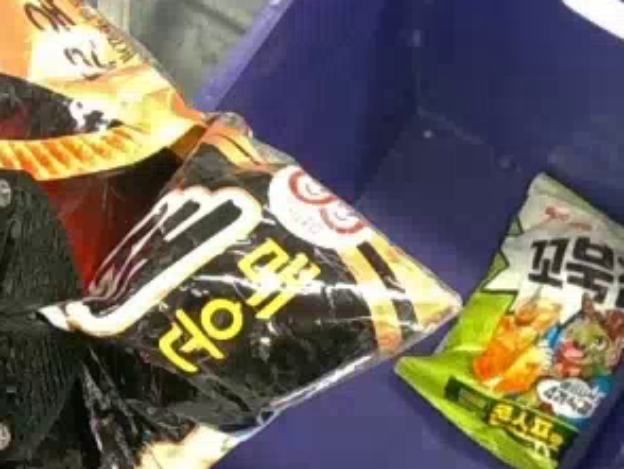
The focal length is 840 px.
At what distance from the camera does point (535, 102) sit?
379mm

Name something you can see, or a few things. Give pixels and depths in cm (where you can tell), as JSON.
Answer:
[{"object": "black-and-orange snack bag", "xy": [251, 281]}, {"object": "green snack bag", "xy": [544, 338], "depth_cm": 38.9}]

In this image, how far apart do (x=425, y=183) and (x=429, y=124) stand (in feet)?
0.111

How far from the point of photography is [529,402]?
384 millimetres

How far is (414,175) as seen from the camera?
1.436ft

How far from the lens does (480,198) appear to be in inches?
16.91

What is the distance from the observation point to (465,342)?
0.399 m

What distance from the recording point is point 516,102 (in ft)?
1.277

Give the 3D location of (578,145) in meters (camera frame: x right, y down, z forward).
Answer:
(0.123, -0.041, 0.384)

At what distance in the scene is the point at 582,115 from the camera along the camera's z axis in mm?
363

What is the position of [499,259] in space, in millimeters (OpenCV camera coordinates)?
(93, 13, 409)

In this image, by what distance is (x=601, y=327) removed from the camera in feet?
1.267
